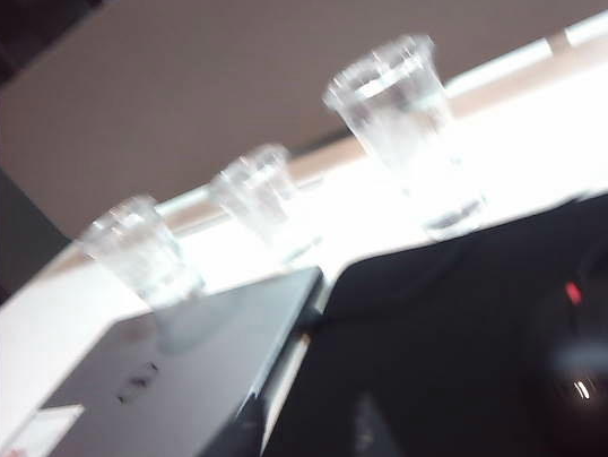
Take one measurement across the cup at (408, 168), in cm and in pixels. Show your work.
Physical span ≈ 16.6 cm
Edges: (371, 51), (429, 233)
Span in pixels = √((429 − 371)² + (233 − 51)²) = 191 px
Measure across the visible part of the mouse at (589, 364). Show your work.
Physical span ≈ 8.7 cm
Edges: (579, 286), (602, 456)
Span in pixels = √((602 − 579)² + (456 − 286)²) = 172 px
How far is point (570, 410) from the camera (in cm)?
22.5
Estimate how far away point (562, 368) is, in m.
0.24
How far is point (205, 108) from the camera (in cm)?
84.1
